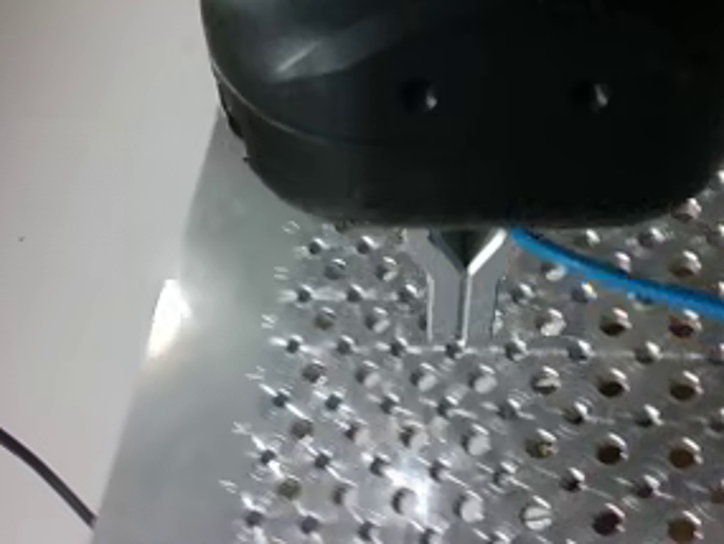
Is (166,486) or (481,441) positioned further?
(166,486)

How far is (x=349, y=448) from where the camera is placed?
0.830 feet

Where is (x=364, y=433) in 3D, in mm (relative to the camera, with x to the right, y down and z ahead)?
(1, 53, 253)

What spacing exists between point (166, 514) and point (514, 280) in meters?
0.142

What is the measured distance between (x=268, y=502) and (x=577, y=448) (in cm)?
10.1

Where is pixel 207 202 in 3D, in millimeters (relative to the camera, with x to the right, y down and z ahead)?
(-65, -29, 326)

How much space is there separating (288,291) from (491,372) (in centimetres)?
8.6

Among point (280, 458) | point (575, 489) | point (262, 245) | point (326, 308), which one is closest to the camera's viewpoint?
point (575, 489)

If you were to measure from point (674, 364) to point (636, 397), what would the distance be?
1.5 cm

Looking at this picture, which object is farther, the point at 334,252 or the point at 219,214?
the point at 219,214

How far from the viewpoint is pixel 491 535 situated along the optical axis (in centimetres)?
22.4

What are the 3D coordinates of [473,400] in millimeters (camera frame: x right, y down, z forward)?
(36, 41, 245)

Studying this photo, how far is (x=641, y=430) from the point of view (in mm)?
221

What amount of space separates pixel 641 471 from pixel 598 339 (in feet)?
0.138

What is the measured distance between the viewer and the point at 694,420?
8.55 inches

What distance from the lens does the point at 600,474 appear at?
22.0cm

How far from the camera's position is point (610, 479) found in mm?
218

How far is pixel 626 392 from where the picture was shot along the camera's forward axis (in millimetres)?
228

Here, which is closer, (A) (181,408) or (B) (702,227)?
(B) (702,227)

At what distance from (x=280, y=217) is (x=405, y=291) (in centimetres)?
6.5

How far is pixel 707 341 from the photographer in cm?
22.5

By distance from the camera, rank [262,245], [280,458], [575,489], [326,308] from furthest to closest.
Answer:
[262,245] > [326,308] > [280,458] > [575,489]

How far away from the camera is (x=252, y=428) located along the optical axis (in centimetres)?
26.9
